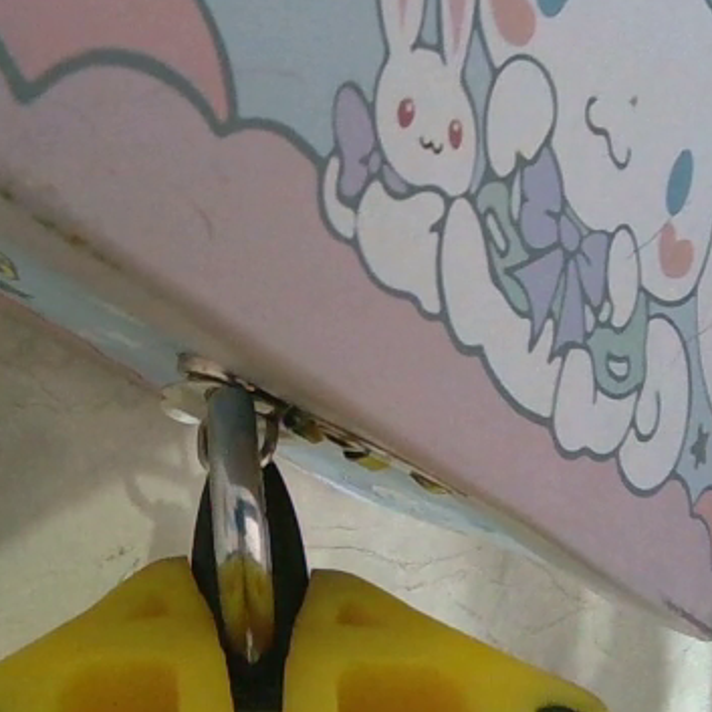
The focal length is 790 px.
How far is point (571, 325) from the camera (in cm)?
10.1
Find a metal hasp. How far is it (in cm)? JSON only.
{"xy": [228, 432], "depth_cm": 8.6}
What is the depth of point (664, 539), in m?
0.118
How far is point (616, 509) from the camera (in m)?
0.109
